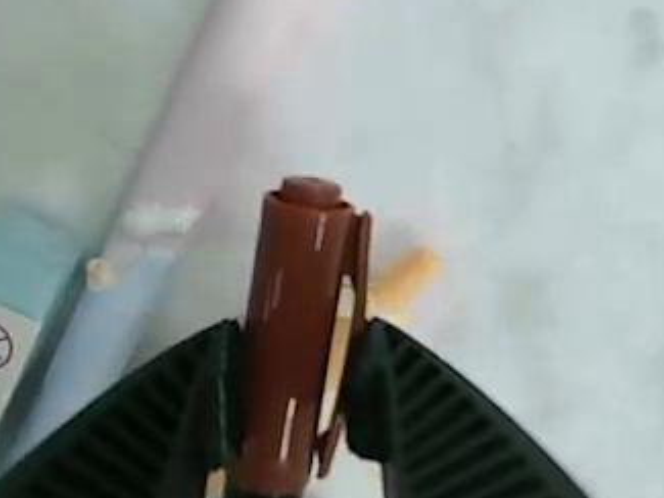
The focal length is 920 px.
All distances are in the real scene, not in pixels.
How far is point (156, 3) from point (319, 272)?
0.055m

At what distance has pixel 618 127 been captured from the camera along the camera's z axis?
150 millimetres

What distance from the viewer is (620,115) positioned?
14.9 cm

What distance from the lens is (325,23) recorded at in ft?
0.475

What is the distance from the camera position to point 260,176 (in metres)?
0.156

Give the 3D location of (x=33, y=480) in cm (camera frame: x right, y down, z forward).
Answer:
(-3.2, 2.5, 10.0)

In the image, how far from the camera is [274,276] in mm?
124

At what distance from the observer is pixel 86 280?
16.2 cm

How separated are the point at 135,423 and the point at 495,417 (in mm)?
43

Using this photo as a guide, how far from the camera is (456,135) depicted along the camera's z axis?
0.152m

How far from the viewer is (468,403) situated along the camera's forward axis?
11.4 centimetres

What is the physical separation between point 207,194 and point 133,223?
0.014 m

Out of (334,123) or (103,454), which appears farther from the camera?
(334,123)

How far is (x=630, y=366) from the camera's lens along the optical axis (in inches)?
6.65

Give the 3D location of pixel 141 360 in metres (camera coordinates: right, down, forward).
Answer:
(-0.035, 0.021, 0.171)

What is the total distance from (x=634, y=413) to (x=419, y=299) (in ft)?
0.153

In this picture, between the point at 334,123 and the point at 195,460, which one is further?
the point at 334,123

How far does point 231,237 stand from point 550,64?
0.061 m

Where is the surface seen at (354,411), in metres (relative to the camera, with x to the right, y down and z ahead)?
(0.003, 0.022, 0.126)

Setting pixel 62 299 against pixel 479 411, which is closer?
pixel 479 411

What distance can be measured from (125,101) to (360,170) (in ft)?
0.134
